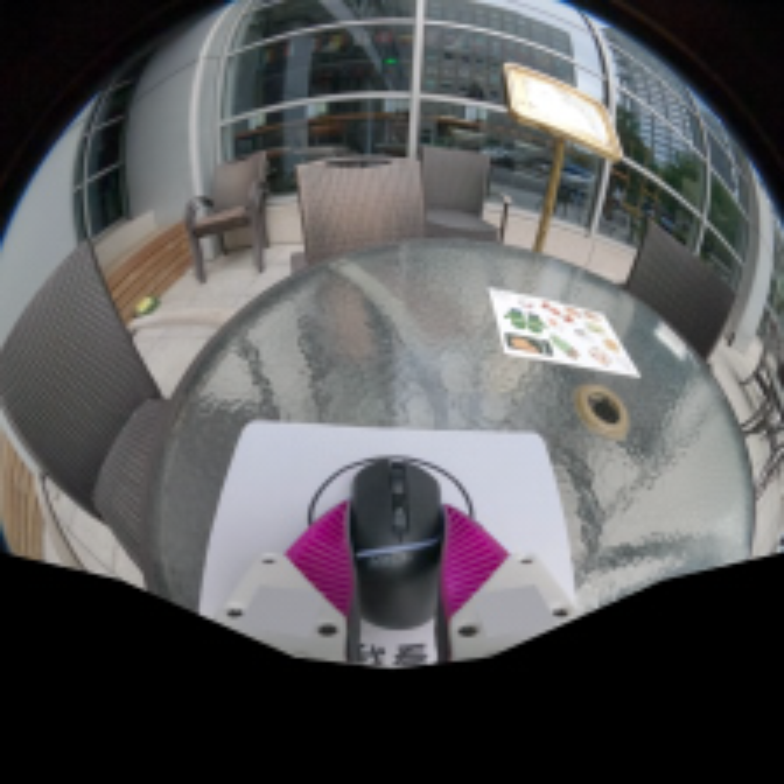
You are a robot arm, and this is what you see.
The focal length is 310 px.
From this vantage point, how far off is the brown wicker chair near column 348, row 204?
About 99.1 cm from the camera.

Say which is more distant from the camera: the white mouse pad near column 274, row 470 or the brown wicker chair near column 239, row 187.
the brown wicker chair

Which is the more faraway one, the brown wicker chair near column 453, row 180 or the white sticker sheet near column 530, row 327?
The brown wicker chair, it's more distant.

